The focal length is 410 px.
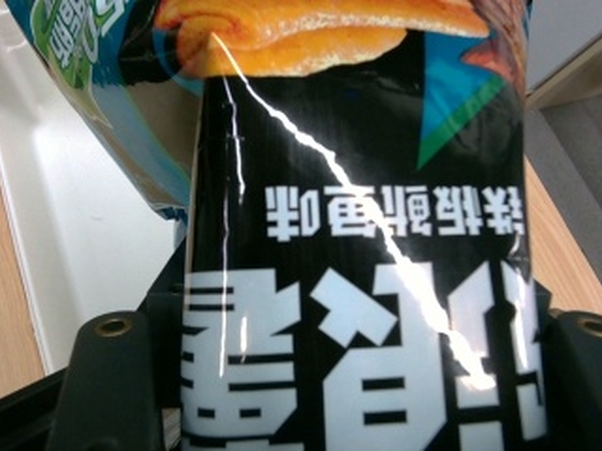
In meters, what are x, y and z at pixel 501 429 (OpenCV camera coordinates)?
(0.030, 0.031, 0.061)

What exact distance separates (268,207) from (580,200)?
157.1 cm

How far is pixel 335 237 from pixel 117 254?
0.827 ft

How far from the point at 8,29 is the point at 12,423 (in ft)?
0.836

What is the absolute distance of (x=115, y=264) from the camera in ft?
0.896

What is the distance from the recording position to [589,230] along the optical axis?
130.2cm

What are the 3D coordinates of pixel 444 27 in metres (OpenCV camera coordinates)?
(0.023, -0.031, 0.064)

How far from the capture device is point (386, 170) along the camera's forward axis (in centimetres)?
6.2

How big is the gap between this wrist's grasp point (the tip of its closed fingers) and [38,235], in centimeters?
22.0

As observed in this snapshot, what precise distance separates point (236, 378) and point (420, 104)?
50 millimetres

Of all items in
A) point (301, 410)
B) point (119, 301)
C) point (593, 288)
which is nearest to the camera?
point (301, 410)

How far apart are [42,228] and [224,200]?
0.249 metres

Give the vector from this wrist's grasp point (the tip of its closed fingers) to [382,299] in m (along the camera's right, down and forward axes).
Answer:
(0.005, 0.003, -0.051)

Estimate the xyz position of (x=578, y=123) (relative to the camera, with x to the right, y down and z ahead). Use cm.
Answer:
(100.0, -37.0, 148.1)

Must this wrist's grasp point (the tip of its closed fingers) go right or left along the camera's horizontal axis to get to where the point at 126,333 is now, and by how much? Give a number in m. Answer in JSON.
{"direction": "left", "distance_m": 0.038}

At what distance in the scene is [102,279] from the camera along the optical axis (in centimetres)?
26.7

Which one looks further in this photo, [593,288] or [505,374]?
[593,288]

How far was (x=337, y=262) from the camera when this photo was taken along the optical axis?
0.061m

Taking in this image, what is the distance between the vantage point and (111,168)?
29.5 centimetres

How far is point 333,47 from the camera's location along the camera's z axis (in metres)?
0.062

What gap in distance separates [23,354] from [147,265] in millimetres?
88

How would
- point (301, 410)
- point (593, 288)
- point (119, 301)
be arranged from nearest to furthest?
1. point (301, 410)
2. point (119, 301)
3. point (593, 288)

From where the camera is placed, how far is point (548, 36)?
3.978 feet

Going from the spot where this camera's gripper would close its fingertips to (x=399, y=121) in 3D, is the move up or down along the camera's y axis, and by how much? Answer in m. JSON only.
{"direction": "up", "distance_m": 0.024}

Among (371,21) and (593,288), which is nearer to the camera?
(371,21)

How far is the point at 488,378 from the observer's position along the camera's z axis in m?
0.062

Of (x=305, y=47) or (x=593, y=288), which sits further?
(x=593, y=288)
